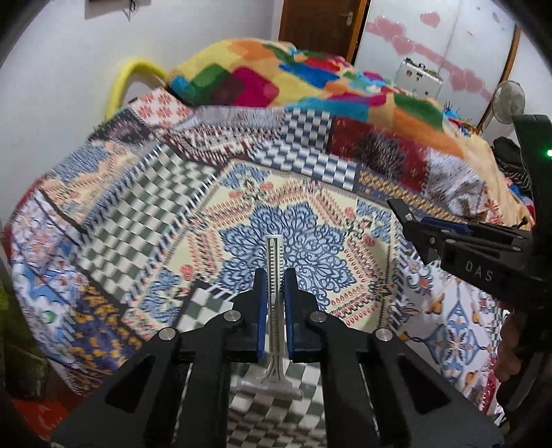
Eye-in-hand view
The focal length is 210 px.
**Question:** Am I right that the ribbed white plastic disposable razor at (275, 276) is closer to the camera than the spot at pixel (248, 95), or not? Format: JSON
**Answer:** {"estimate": true}

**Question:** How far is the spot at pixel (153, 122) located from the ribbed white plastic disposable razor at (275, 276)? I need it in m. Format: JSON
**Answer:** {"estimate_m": 0.511}

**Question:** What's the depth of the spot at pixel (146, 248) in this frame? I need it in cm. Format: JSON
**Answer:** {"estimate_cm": 19.3}

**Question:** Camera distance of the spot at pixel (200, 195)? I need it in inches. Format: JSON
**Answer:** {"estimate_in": 9.5}

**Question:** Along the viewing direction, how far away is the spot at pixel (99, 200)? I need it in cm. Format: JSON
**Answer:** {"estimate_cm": 19.0}

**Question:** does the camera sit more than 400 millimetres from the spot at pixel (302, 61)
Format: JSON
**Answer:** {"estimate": true}

